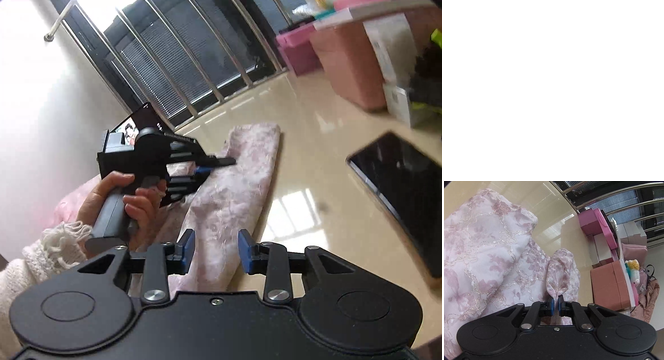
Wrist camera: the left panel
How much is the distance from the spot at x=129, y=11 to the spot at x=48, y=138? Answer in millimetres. 632 mm
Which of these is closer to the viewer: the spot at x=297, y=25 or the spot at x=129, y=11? the spot at x=297, y=25
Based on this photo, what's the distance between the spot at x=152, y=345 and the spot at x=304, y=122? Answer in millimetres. 369 mm
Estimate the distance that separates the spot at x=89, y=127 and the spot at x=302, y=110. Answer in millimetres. 893 mm
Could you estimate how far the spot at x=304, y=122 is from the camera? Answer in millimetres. 338 mm
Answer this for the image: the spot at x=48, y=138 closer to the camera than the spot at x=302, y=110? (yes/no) no
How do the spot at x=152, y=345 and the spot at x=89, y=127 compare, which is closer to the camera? the spot at x=152, y=345
